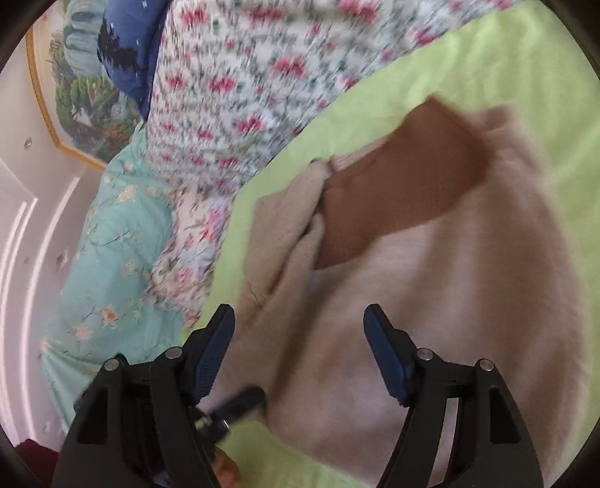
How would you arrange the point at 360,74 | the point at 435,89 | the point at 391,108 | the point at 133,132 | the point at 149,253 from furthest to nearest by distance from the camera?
the point at 133,132 → the point at 149,253 → the point at 360,74 → the point at 391,108 → the point at 435,89

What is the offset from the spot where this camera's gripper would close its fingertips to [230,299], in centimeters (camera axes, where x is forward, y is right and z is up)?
(31.6, -13.6, -6.9)

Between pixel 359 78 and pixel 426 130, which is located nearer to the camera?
pixel 426 130

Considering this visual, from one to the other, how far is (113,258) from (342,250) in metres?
0.690

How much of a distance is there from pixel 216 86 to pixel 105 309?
661 mm

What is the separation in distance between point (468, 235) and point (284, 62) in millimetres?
332

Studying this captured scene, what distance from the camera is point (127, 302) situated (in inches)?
22.03

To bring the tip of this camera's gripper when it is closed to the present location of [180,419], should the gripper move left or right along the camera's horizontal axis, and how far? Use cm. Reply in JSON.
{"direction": "left", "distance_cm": 3.4}

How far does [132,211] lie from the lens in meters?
0.586

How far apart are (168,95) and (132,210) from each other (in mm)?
407

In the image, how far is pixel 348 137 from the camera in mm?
258

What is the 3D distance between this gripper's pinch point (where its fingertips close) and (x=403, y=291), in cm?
7.3

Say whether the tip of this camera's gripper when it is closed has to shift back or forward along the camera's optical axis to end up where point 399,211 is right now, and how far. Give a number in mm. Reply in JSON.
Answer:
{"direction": "forward", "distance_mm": 29}

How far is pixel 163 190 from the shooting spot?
2.189 feet

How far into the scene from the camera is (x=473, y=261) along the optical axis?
0.109m

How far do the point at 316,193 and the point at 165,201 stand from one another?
25.51 inches

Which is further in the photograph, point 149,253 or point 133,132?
point 133,132

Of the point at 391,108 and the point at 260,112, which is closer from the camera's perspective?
the point at 391,108

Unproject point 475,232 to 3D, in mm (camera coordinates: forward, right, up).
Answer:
(112, 111, 9)

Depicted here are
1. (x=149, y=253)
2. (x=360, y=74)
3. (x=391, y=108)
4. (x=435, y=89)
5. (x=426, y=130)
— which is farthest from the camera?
(x=149, y=253)

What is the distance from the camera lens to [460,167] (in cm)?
11.9

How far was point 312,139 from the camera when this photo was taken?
1.086 ft

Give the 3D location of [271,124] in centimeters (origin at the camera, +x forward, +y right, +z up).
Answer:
(38.9, -5.0, 23.1)

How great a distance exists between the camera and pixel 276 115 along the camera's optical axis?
369 millimetres

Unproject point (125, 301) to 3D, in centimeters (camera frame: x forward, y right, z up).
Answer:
(55.5, -53.4, -16.9)

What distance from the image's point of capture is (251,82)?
30.1cm

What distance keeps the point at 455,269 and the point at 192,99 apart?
1.553 feet
